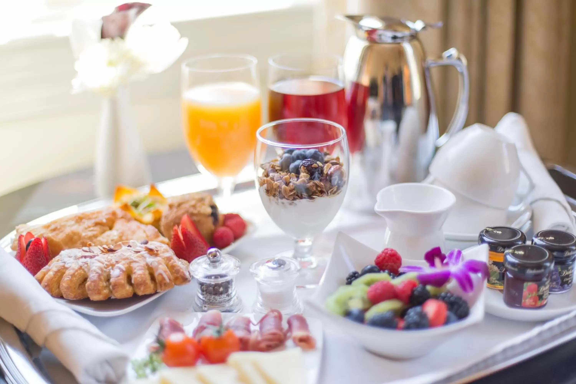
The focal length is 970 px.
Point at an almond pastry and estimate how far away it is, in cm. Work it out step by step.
Location: (114, 271)
Edges: (36, 277), (188, 265)
Size in the image = sqrt((188 - 36)^2 + (277 - 265)^2) = 152 px
Real size: about 12.5 cm
Distance from the camera = focal length * real size / size in the image = 970 * 12.5 / 152 = 79.8 cm
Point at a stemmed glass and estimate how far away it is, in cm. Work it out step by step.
Location: (303, 183)
Edges: (299, 119), (307, 287)
Size in the image = sqrt((307 - 299)^2 + (287 - 119)^2) = 168 px
Real size: about 14.4 cm
Distance from the camera = focal length * real size / size in the image = 970 * 14.4 / 168 = 83.1 cm
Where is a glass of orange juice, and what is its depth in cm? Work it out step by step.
Location: (221, 113)
Edges: (220, 54), (224, 200)
Size in the image = sqrt((224 - 220)^2 + (200 - 54)^2) = 146 px
Real size: about 14.7 cm
Distance from the camera = focal length * real size / size in the image = 970 * 14.7 / 146 = 97.7 cm
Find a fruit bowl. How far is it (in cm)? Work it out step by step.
Location: (383, 336)
Edges: (322, 281), (478, 322)
Size in the image = sqrt((478 - 322)^2 + (322 - 281)^2) = 161 px
Real size: about 12.0 cm
Distance from the camera = focal length * real size / size in the image = 970 * 12.0 / 161 = 72.3 cm
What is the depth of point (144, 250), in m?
0.819
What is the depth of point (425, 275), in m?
0.747
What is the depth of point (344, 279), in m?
0.787
